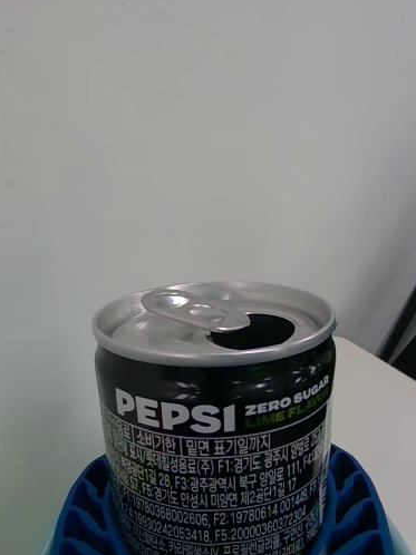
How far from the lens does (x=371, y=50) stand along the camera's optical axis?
0.391m

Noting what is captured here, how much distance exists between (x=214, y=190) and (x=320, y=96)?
0.430ft

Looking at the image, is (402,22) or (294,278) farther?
(294,278)

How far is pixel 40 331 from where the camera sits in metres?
0.249

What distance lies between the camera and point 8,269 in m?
0.217

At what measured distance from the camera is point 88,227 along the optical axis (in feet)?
0.800

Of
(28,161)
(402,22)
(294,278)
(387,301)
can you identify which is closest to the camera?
(28,161)

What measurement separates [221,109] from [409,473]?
45.1cm

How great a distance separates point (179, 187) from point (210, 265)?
86 mm

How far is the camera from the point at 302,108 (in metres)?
0.351

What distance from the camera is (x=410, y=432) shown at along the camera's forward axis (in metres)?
0.539

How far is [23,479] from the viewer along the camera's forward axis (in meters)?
0.292

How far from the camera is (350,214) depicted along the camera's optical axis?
0.541 m

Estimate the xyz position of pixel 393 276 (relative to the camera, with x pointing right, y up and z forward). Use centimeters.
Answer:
(38.4, 0.1, 89.4)

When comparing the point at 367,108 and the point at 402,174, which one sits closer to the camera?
the point at 367,108

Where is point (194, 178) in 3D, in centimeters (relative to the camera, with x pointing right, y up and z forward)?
(-0.9, 6.4, 29.2)

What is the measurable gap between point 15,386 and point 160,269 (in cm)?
11.7

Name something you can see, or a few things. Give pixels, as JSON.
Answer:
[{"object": "can", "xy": [214, 444]}]
